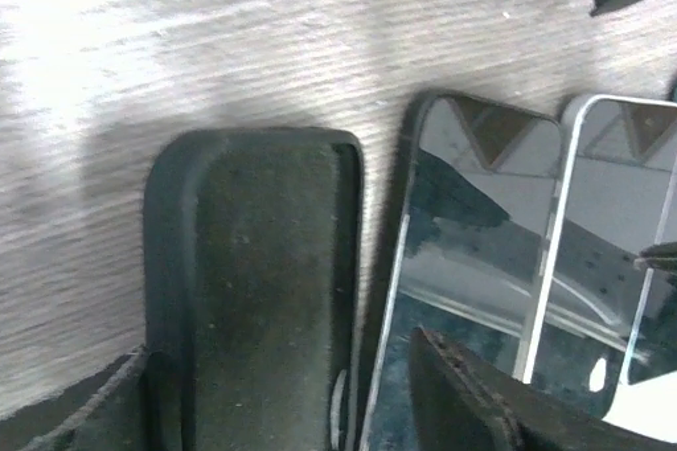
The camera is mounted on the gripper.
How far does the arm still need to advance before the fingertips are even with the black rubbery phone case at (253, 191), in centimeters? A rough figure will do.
2
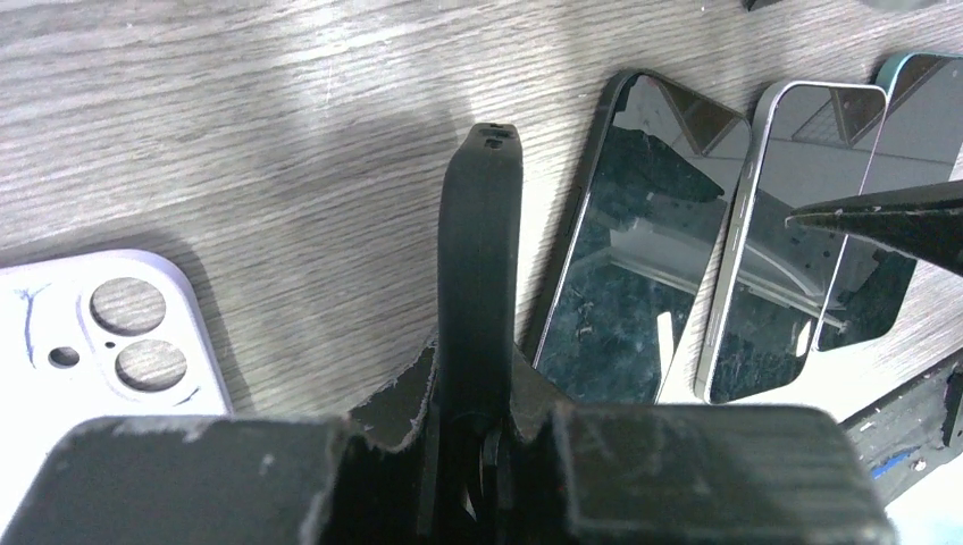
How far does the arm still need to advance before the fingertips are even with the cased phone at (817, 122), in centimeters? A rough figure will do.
9
